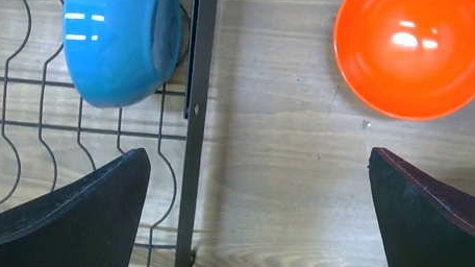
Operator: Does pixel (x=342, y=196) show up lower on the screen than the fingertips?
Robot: Yes
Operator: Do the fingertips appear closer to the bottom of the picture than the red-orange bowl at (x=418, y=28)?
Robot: Yes
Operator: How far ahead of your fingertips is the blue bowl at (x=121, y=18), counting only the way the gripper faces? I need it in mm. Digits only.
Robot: 118
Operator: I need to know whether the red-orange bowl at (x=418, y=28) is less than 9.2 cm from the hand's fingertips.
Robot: No
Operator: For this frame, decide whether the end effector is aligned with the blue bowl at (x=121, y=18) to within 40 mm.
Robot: No
